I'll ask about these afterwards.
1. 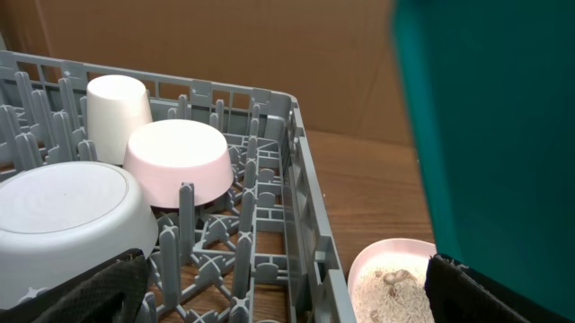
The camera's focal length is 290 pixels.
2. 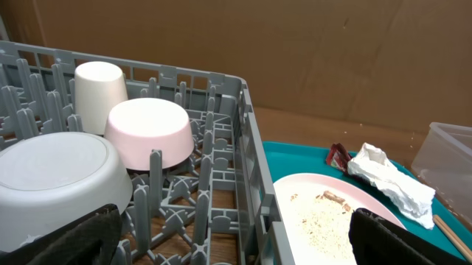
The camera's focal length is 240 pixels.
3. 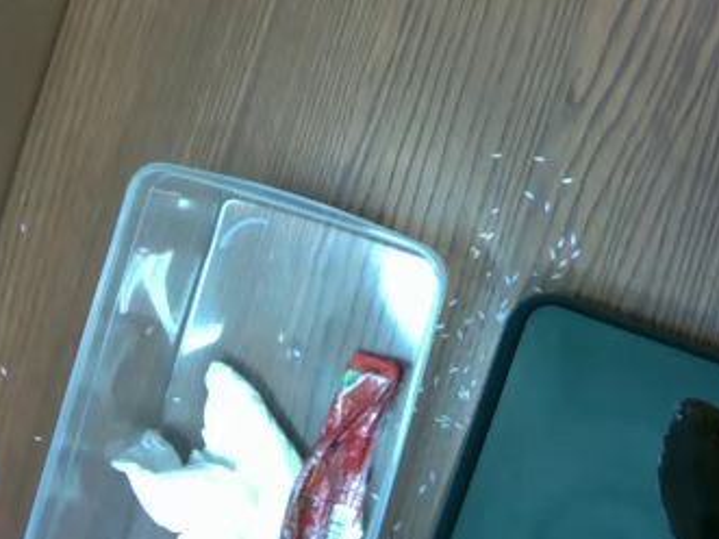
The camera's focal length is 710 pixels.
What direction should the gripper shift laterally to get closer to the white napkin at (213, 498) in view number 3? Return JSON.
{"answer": "left"}
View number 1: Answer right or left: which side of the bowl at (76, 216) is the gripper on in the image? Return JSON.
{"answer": "right"}
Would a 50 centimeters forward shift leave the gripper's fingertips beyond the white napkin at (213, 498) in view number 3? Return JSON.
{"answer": true}
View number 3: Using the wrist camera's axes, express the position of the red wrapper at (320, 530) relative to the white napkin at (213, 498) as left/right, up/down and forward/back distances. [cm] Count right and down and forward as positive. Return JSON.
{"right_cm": 6.4, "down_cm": 1.2, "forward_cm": -1.5}
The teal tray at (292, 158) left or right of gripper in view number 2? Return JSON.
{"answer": "right"}
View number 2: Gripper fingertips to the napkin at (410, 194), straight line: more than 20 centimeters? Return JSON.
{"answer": true}
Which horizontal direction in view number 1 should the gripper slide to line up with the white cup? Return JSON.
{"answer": "left"}
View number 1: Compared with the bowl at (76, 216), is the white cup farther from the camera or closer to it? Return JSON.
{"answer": "farther"}
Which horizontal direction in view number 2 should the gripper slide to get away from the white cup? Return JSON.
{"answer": "right"}
